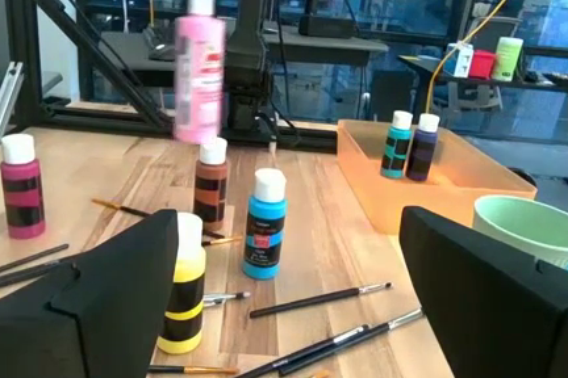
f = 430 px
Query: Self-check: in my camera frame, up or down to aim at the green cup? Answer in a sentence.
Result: In my own camera frame, to point at the green cup I have to go down.
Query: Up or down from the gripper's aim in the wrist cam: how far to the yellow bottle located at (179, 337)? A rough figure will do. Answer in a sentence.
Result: Measured in the wrist cam image, the yellow bottle located at (179, 337)'s vertical distance from the end effector's aim line is 17 centimeters down.
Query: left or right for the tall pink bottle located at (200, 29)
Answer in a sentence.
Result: Aligning the TCP with the tall pink bottle located at (200, 29) requires a shift to the left.
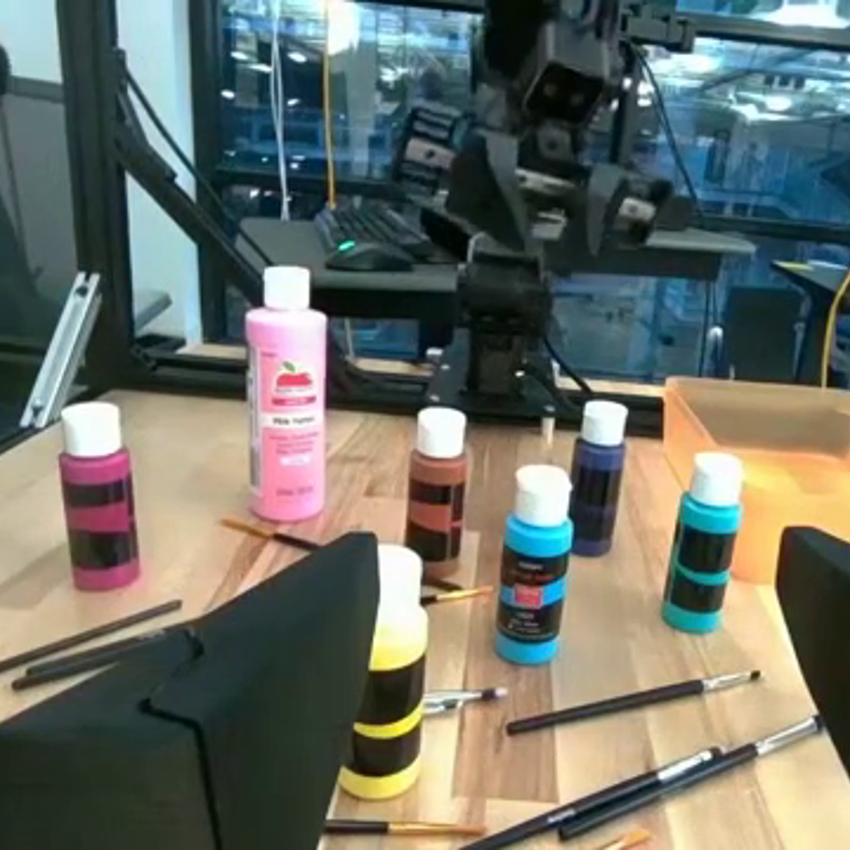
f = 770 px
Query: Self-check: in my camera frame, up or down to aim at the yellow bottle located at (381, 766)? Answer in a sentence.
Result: In my own camera frame, to point at the yellow bottle located at (381, 766) I have to go down.
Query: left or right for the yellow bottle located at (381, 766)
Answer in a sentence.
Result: Aligning the TCP with the yellow bottle located at (381, 766) requires a shift to the left.
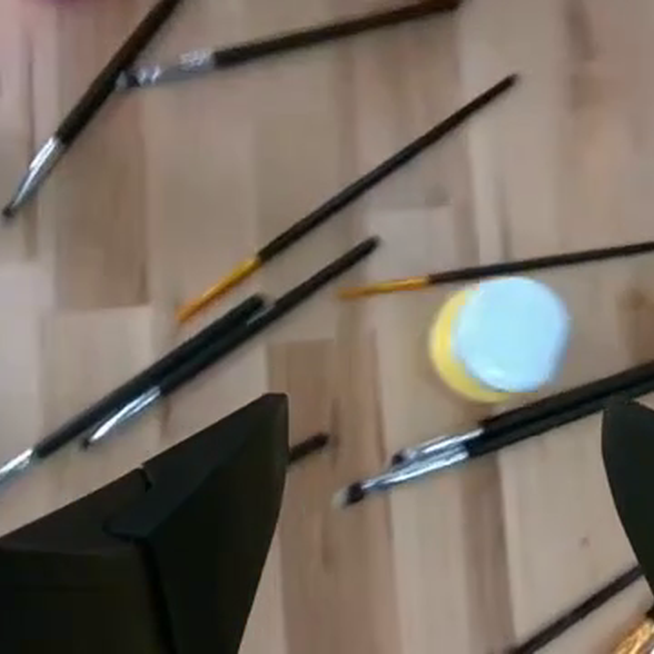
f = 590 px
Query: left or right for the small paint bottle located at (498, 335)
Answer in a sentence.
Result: Aligning the TCP with the small paint bottle located at (498, 335) requires a shift to the right.
